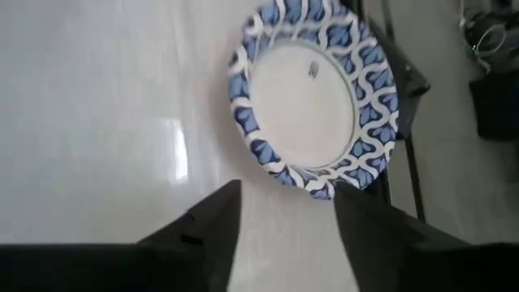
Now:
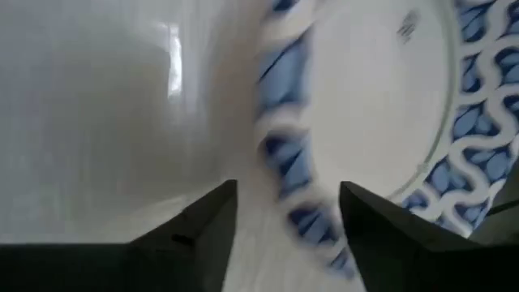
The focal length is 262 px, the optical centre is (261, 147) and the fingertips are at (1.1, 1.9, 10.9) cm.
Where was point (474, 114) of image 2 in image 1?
[368, 110]
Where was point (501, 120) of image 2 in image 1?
[380, 110]
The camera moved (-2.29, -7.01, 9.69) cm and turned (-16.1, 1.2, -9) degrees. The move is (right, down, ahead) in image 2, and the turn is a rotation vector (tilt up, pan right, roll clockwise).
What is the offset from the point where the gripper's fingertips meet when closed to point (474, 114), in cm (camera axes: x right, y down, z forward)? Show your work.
Same point in image 1: (368, 110)
Lens distortion: small
Without the rotation = (368, 110) rotated by (16.1, -1.2, 9) degrees = (380, 49)
Disparity in x = 380 - 474 = -94 px
Pixels from centre = 380 - 261 = 119 px
Depth = (focal length * move right - pixels from centre * move ahead) / disparity = (262 * (-2.29) - 119 * 9.69) / (-94) = (-599.98 - 1153.11) / (-94) = -1753.09 / (-94) = 18.6 cm
Right of the camera: about 15.3 cm
Down from the camera: about -2.3 cm
Offset = (right, down, depth) - fingertips = (15.3, -2.3, 18.6) - (1.1, 1.9, 10.9) = (14.2, -4.2, 7.7) cm
Between the fingers? no
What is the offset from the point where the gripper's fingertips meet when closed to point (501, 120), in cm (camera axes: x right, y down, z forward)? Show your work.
Same point in image 1: (380, 110)
Lens distortion: small
Without the rotation = (380, 110) rotated by (16.1, -1.2, 9) degrees = (392, 52)
Disparity in x = 392 - 501 = -109 px
Pixels from centre = 392 - 261 = 131 px
Depth = (focal length * move right - pixels from centre * move ahead) / disparity = (262 * (-2.29) - 131 * 9.69) / (-109) = (-599.98 - 1269.39) / (-109) = -1869.37 / (-109) = 17.2 cm
Right of the camera: about 16.0 cm
Down from the camera: about -1.8 cm
Offset = (right, down, depth) - fingertips = (16.0, -1.8, 17.2) - (1.1, 1.9, 10.9) = (14.9, -3.7, 6.3) cm
Between the fingers? no
